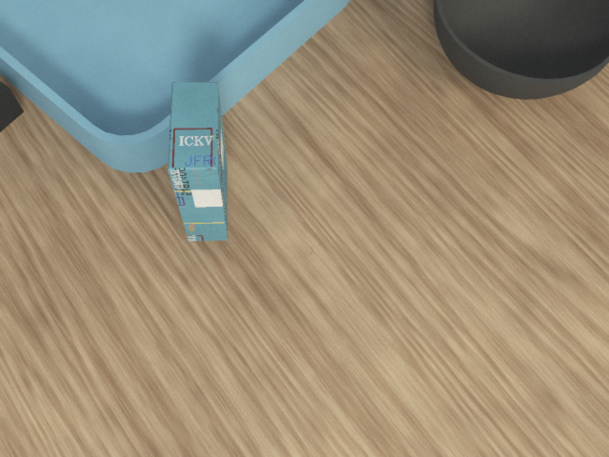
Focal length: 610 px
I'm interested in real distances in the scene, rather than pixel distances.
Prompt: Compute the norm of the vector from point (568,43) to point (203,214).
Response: 29 centimetres

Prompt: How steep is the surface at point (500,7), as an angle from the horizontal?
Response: 39°

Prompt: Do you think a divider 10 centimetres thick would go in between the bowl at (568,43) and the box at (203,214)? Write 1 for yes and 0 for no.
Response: 1

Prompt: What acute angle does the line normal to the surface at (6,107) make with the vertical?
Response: 90°

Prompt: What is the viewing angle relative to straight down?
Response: 24°

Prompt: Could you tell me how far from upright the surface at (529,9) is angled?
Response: 49°

